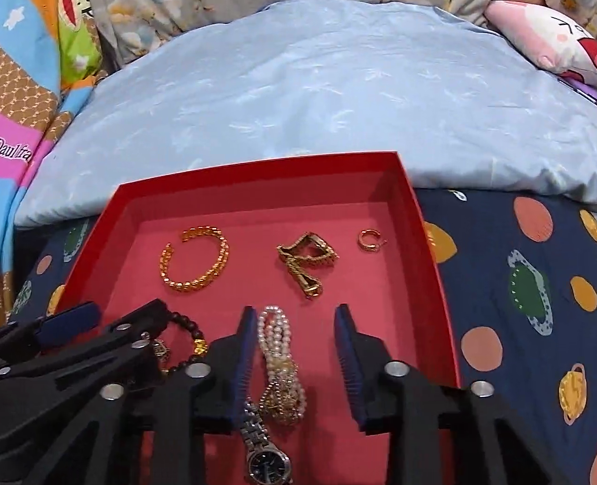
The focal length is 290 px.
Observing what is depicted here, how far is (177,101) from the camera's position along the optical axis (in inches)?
14.09

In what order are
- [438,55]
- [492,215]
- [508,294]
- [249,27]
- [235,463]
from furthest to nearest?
[249,27], [438,55], [492,215], [508,294], [235,463]

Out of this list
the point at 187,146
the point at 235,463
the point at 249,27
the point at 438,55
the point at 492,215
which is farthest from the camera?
the point at 249,27

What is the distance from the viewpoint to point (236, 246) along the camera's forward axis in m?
0.221

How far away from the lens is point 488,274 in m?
0.174

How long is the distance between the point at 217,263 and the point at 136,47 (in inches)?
40.64

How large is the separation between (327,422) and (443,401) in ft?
0.298

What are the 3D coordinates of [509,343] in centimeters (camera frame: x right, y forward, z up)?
(13.5, 14.1, -6.4)

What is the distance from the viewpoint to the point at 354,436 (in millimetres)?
128

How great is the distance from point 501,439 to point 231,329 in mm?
163

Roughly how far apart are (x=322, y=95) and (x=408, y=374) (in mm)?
308

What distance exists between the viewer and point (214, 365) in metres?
0.082

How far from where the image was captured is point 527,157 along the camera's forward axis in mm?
203

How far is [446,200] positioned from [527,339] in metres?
0.127

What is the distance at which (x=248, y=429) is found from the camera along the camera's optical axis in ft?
0.434

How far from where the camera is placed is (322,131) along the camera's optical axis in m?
0.252

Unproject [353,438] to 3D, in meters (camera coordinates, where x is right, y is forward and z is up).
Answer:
(0.030, 0.127, -0.104)

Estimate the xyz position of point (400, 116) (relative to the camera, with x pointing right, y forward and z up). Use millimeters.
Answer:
(103, 260, 127)

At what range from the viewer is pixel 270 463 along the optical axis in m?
0.117

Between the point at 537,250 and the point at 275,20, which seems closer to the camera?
the point at 537,250

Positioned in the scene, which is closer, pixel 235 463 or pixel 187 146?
pixel 235 463

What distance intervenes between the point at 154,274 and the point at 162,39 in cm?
99.8

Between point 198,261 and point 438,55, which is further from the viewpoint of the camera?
point 438,55
